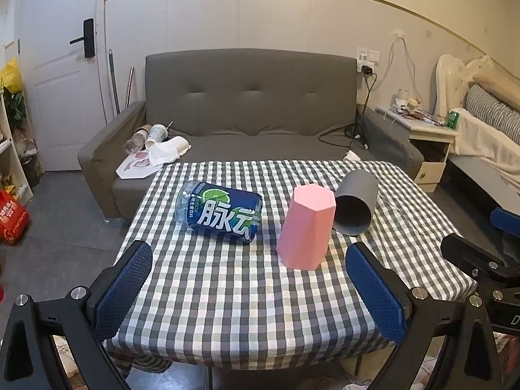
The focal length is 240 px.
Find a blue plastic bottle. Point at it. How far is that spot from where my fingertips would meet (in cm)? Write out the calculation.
Where the fingertips would meet: pixel (248, 237), depth ~ 13.1 cm
Blue plastic bottle: pixel (230, 212), depth ~ 29.2 cm
Ahead = object depth - fingertip depth = 29.2 - 13.1 = 16.1 cm
Right of the fingertips ~ -2.2 cm
Down from the fingertips ~ 1.0 cm
Distance = sqrt(ahead**2 + right**2 + down**2) = sqrt(16.1**2 + (-2.2)**2 + 1.0**2) = 16.3 cm
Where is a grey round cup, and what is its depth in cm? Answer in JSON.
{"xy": [355, 194], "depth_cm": 30.2}
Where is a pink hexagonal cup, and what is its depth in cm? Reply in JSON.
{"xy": [305, 238], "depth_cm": 25.4}
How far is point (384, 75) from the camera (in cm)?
121.9
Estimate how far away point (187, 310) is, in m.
0.224
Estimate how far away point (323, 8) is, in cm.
101.9
